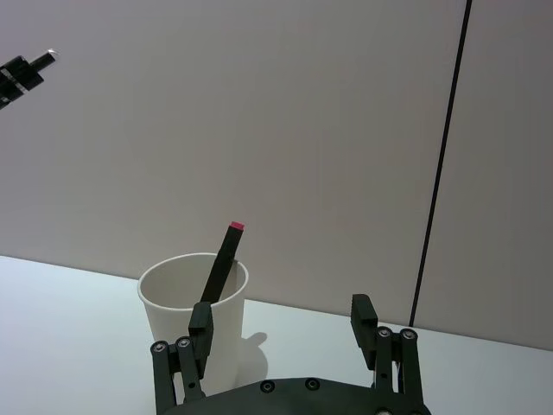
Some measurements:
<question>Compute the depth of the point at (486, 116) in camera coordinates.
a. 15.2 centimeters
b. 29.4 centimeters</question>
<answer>b</answer>
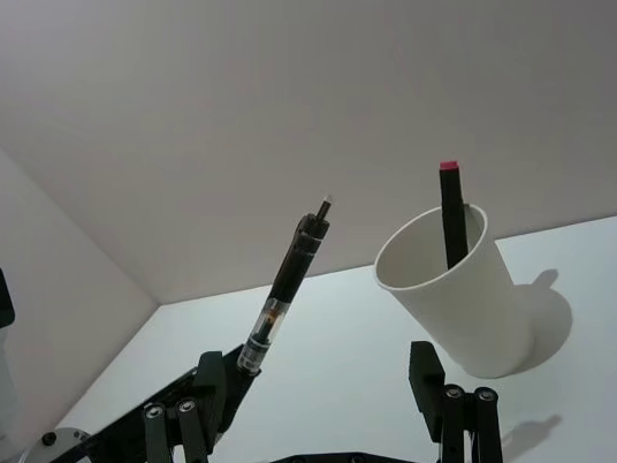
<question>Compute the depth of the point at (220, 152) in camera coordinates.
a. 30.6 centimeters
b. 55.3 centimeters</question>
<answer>b</answer>
